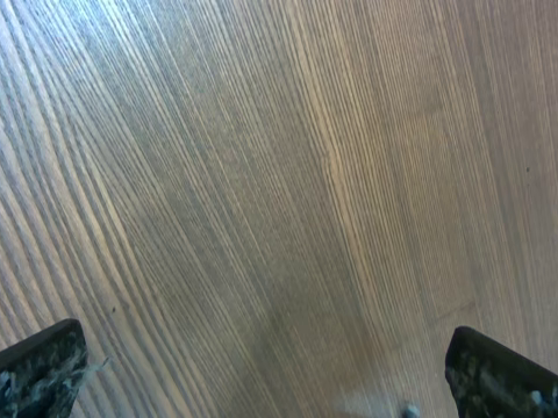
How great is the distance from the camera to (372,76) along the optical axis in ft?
0.784

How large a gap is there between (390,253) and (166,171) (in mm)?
165

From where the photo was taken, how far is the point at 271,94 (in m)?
0.217

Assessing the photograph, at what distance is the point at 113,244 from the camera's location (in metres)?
0.201

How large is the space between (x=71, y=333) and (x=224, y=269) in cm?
14.1

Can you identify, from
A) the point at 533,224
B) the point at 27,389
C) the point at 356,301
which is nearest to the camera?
the point at 27,389

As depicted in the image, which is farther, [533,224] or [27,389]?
[533,224]

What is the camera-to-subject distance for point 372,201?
0.844 feet

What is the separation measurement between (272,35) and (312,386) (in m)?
0.234

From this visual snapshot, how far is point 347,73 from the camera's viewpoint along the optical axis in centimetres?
23.2

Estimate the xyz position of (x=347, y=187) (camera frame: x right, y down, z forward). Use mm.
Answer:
(44, -14, 248)

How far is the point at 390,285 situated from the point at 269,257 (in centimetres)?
10.0

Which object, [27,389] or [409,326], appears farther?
[409,326]

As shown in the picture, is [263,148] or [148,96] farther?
[263,148]

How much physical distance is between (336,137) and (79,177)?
5.86 inches

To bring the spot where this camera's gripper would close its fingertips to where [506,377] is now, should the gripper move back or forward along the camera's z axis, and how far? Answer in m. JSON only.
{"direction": "back", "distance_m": 0.021}

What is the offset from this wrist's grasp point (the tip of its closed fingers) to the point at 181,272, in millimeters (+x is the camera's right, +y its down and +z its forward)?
(-54, 3, 123)

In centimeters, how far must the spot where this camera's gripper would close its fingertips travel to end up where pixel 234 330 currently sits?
15.1

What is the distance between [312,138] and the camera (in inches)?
9.12

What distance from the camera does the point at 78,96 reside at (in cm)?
18.2

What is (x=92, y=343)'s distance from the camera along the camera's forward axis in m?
0.207

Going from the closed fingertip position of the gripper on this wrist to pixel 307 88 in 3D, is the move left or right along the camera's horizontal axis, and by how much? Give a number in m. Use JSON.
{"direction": "right", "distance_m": 0.020}

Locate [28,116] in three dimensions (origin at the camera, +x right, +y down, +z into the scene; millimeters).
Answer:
(-119, -44, 175)

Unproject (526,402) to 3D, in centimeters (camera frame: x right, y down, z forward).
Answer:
(4.5, 3.5, 6.9)

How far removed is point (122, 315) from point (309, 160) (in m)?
0.142

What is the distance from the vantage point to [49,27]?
17.2 centimetres

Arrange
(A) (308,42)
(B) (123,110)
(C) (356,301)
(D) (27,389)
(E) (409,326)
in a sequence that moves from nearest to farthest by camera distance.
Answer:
(D) (27,389), (B) (123,110), (A) (308,42), (C) (356,301), (E) (409,326)
